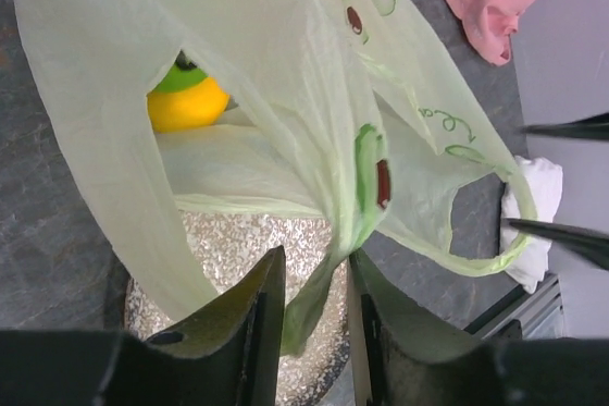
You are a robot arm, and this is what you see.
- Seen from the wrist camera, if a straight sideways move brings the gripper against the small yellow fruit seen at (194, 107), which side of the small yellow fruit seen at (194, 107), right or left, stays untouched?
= left
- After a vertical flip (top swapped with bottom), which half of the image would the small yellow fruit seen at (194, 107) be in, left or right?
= left
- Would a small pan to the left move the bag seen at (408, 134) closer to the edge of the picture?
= yes
